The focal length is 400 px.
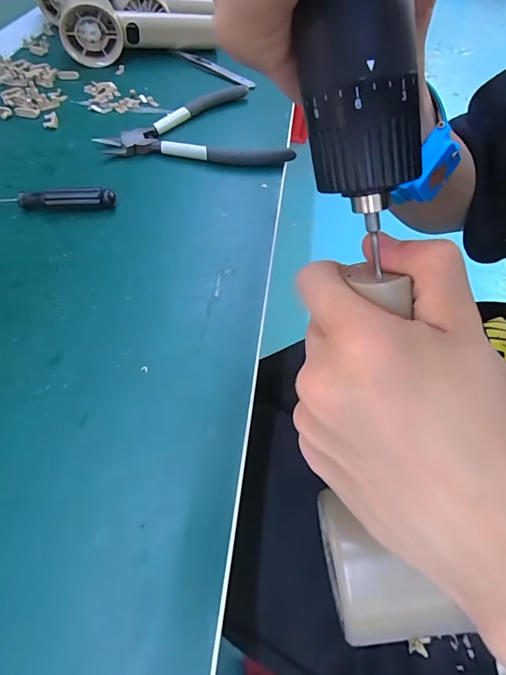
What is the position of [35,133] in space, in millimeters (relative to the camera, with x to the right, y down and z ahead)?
(-179, -169, 296)

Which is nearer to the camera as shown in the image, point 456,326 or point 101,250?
point 456,326

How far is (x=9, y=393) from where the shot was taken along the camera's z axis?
198mm

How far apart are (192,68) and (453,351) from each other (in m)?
0.391

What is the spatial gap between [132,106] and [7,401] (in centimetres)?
26.9

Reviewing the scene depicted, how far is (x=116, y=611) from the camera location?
164 mm

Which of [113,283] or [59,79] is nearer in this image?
[113,283]

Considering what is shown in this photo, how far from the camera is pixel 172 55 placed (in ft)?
1.212

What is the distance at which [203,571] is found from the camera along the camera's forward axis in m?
0.172

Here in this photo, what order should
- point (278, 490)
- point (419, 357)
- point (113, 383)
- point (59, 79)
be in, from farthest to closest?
point (59, 79), point (278, 490), point (113, 383), point (419, 357)

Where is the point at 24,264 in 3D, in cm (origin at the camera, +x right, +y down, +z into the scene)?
(-13.8, -4.7, 23.5)

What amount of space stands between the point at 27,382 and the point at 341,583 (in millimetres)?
167

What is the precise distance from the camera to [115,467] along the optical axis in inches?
7.29

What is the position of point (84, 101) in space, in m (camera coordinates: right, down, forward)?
(-0.153, -0.216, 0.322)

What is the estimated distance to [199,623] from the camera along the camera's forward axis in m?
0.165

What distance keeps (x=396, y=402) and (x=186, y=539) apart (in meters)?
0.104

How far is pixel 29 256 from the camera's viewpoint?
0.780ft

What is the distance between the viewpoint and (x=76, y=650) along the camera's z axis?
6.25 inches

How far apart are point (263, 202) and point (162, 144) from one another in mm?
96

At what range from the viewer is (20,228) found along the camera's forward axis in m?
0.247

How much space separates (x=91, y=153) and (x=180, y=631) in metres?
0.293

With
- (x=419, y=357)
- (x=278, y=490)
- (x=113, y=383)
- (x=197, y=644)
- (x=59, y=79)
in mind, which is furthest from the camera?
(x=59, y=79)
